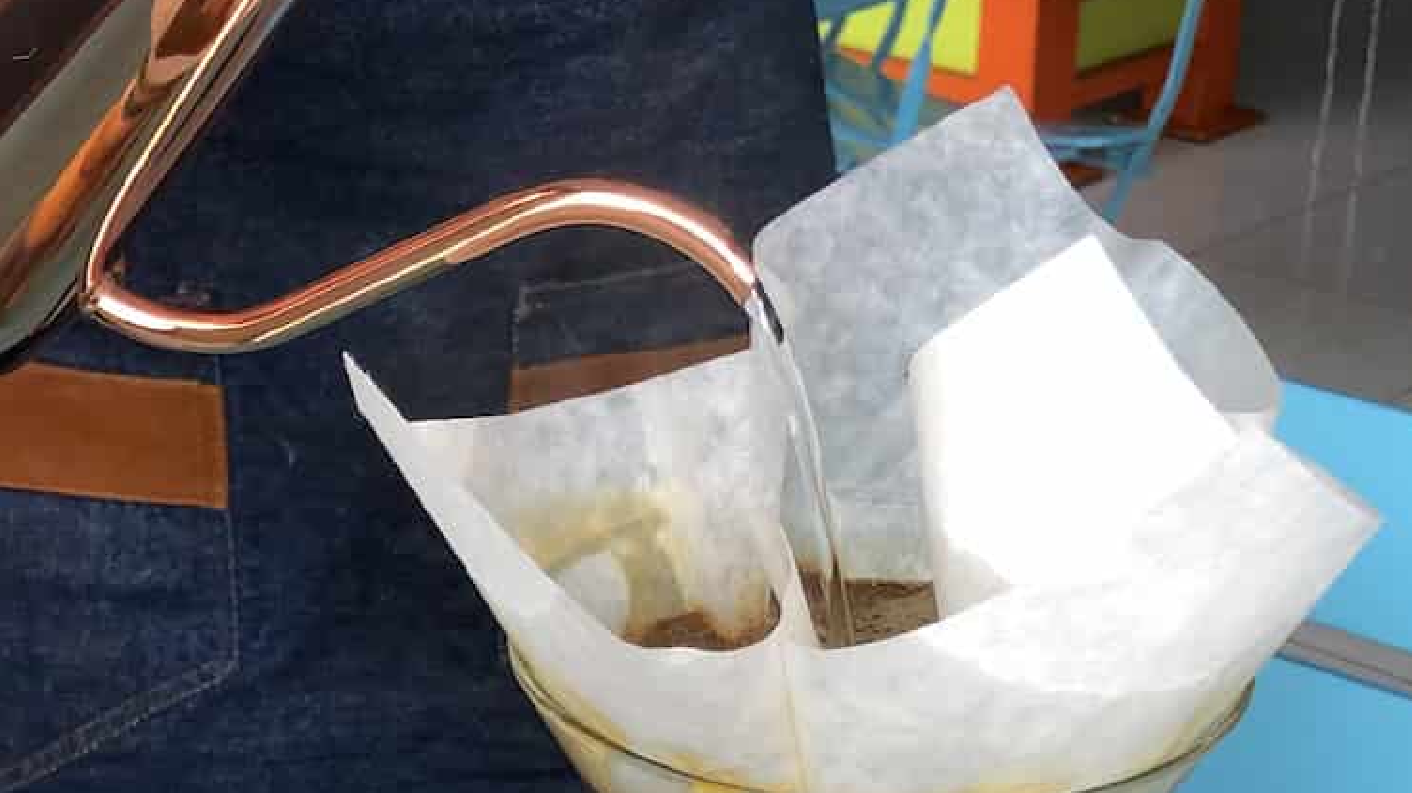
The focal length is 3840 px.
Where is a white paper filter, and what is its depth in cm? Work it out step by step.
Location: (930, 474)
Opposite edges: (464, 562), (1332, 481)
Apparent size = √((1332 − 464)² + (562 − 481)²) = 872 px
Real size ≈ 16.9 cm
Depth = focal length × real size ÷ apparent size = 3840 × 16.9 ÷ 872 = 74.4 cm
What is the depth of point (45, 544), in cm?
112.0
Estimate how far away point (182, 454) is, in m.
1.117
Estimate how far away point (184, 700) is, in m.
1.144
